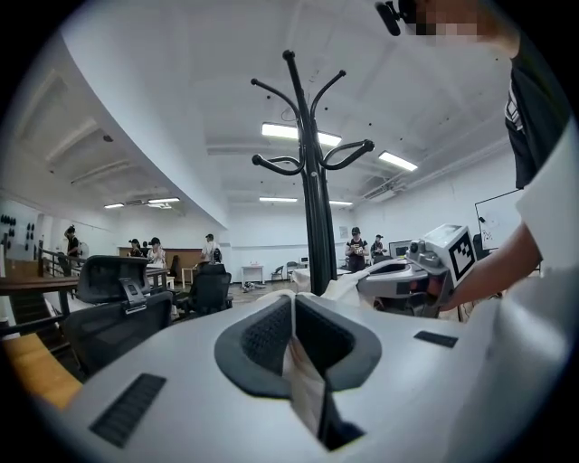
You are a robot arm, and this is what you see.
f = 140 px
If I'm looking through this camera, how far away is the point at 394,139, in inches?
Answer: 98.5 in
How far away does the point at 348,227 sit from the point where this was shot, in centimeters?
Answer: 573.5 cm
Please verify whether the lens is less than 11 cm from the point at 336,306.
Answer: yes
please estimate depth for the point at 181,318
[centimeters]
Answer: 168.6 cm
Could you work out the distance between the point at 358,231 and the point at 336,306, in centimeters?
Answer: 303.7 cm
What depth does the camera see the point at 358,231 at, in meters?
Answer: 2.754 m
